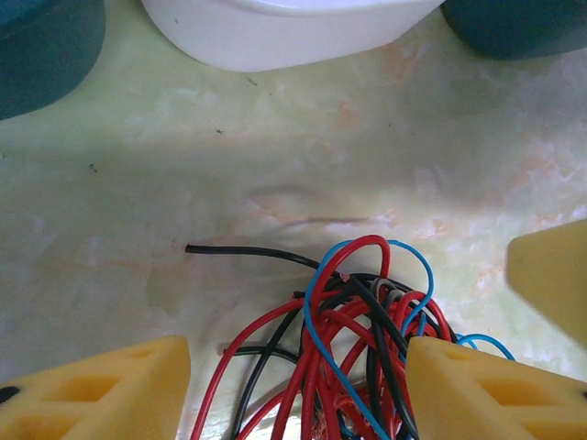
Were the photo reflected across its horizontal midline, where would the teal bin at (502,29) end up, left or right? right
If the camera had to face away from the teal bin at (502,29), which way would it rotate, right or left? left
